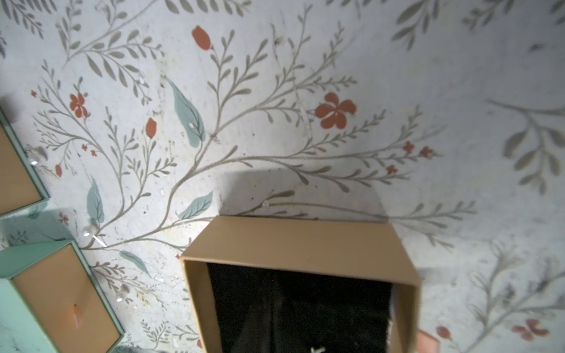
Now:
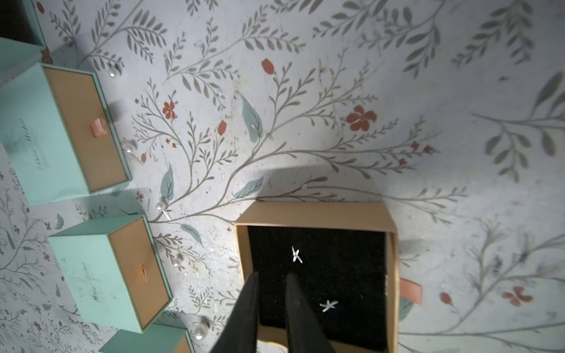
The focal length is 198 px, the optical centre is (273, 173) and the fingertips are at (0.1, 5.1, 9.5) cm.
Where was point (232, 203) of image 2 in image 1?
[177, 225]
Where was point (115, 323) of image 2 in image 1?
out of view
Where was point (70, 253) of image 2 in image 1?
out of view
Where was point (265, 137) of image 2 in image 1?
[209, 140]
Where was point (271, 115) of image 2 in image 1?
[213, 109]
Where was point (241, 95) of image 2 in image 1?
[170, 81]
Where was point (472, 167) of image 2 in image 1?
[484, 175]
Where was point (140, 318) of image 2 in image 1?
out of view
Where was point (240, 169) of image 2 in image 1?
[182, 183]
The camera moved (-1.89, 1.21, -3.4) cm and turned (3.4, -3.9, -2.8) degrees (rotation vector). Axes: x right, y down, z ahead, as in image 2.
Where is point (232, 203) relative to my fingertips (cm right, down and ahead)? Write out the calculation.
Match in image 1: (177, 225)
Lens distortion: small
Corrected for the turn = (177, 225) rotated by (-3.4, 3.9, 2.8) degrees = (189, 232)
Disparity in x = 189 - 232 = -43 px
Pixels from centre = 189 - 273 = -84 px
Depth = (focal length × move right - pixels from centre × move ahead) / disparity = (198 × (-1.89) - (-84) × (-3.4)) / (-43) = (-374.22 - 285.6) / (-43) = -659.82 / (-43) = 15.3 cm
Right of the camera ≈ -3.2 cm
Down from the camera ≈ 2.1 cm
From the fingertips = (right, down, depth) - fingertips = (-3.2, 2.1, 15.3) - (0.1, 5.1, 9.5) = (-3.3, -3.0, 5.8) cm
Is that point where the fingertips would close? no
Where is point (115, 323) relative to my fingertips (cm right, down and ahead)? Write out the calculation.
Match in image 1: out of view, so can't triangulate
Depth ≈ 18.4 cm
Right of the camera ≈ -14.7 cm
Down from the camera ≈ 13.1 cm
From the fingertips = (right, down, depth) - fingertips = (-14.7, 13.1, 18.4) - (0.1, 5.1, 9.5) = (-14.8, 8.0, 8.9) cm
Is that point where the fingertips would close? no
